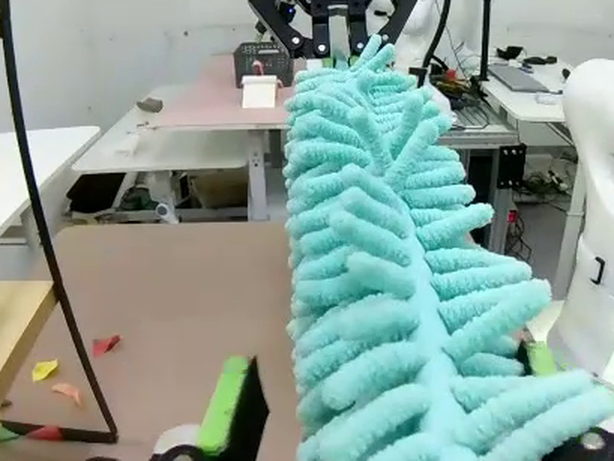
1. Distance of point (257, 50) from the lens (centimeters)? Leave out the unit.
178.3
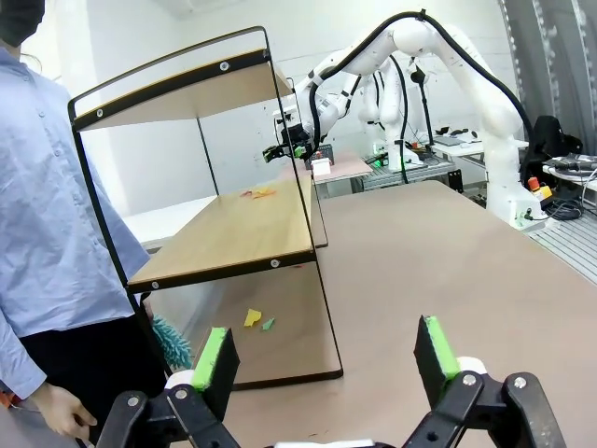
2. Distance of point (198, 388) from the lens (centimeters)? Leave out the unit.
9.7
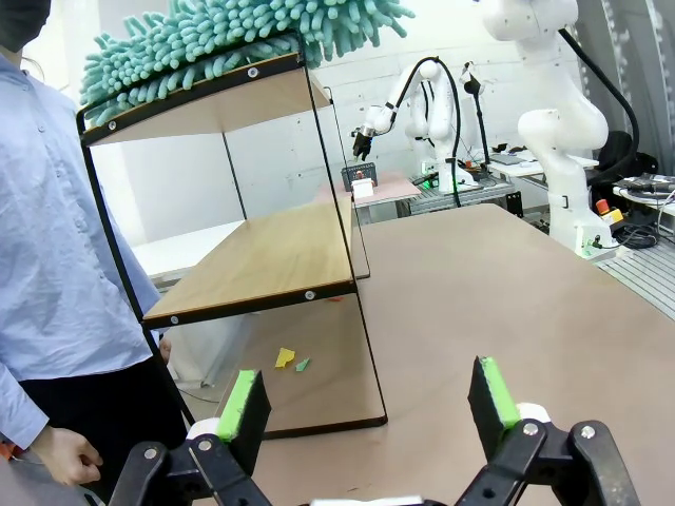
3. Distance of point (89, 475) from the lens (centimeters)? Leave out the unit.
36.2
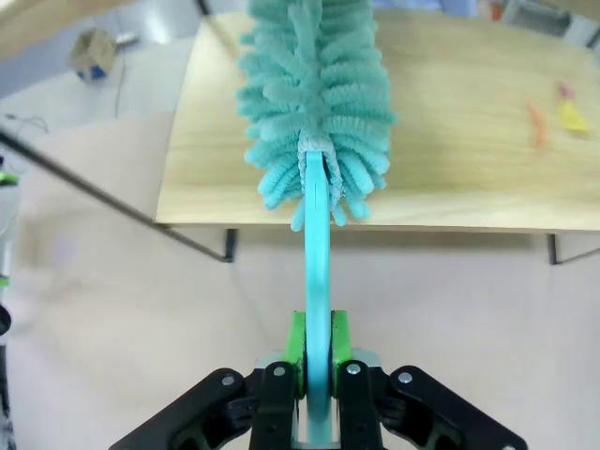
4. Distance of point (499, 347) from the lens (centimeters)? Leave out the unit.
32.2
